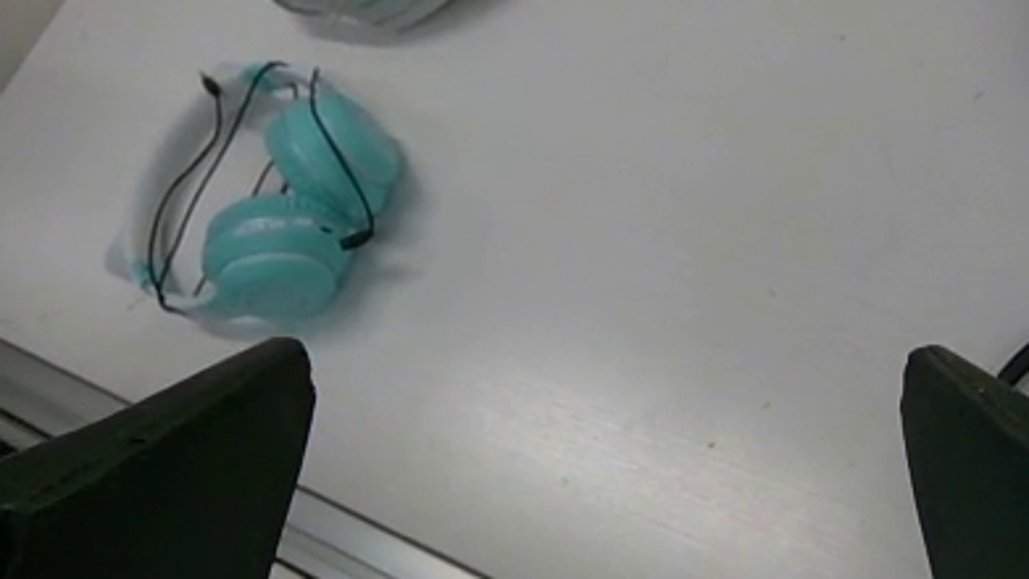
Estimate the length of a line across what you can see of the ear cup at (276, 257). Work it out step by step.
True size ~ 8.6 cm
Edge pixels: (203, 257), (351, 257)
Apparent size = 351 - 203 = 148 px
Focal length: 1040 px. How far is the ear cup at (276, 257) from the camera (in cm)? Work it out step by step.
Depth = focal length * true size / apparent size = 1040 * 8.6 / 148 = 60.4 cm
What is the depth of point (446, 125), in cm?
68.4
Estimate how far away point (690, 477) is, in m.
0.53
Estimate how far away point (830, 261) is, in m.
0.56
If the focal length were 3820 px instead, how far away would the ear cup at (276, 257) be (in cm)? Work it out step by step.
Depth = focal length * true size / apparent size = 3820 * 8.6 / 148 = 222.0 cm
